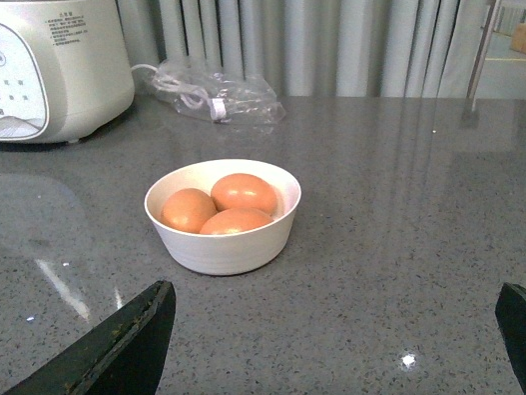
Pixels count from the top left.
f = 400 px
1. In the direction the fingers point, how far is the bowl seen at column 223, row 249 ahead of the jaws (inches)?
Around 5.5 in forward.
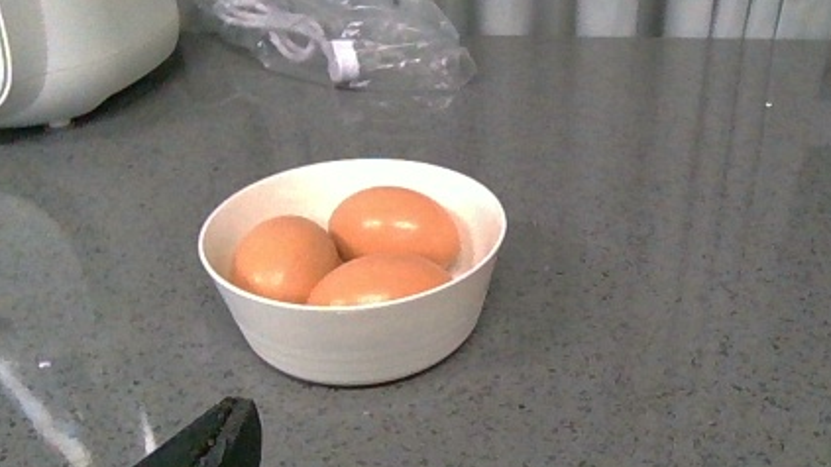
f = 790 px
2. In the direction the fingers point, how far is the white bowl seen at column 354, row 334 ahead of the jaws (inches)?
Around 5.6 in forward.
